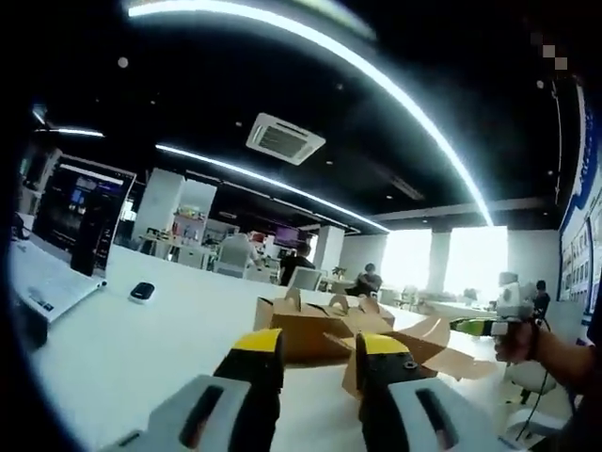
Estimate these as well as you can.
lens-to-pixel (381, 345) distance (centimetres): 8
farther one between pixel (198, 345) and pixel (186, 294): pixel (186, 294)
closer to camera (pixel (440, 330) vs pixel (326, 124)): pixel (440, 330)
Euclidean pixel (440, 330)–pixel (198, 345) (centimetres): 38
